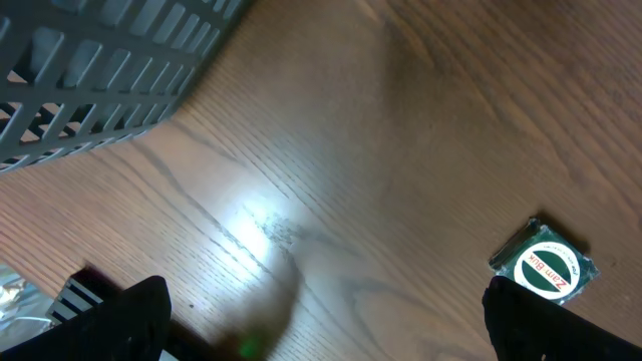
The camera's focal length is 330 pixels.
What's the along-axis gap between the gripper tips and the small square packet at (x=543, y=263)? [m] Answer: 0.157m
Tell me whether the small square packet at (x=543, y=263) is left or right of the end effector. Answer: right
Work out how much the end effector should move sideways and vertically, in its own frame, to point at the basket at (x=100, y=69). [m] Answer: 0.115m to the left and 0.051m up
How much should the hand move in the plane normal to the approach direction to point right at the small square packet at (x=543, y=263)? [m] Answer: 0.198m to the right and 0.121m down
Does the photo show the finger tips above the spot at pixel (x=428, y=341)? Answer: yes
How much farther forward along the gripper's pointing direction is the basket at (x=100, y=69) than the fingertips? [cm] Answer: 10.5cm
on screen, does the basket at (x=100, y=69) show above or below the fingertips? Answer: above
